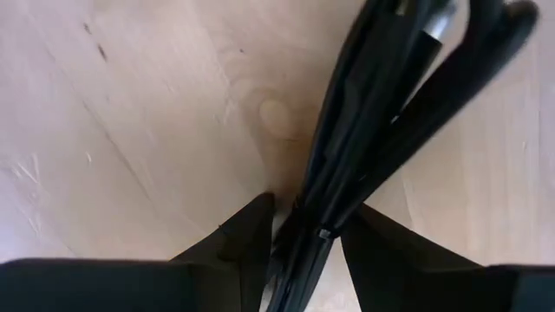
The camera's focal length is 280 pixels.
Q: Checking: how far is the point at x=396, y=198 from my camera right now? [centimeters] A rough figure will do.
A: 11 cm.
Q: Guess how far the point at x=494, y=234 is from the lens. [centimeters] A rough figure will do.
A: 11 cm.
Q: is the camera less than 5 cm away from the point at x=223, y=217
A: No.
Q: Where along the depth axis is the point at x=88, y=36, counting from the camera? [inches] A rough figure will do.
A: 4 in.
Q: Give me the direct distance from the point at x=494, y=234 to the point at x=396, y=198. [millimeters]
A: 45 mm.
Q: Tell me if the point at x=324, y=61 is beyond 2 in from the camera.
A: Yes.
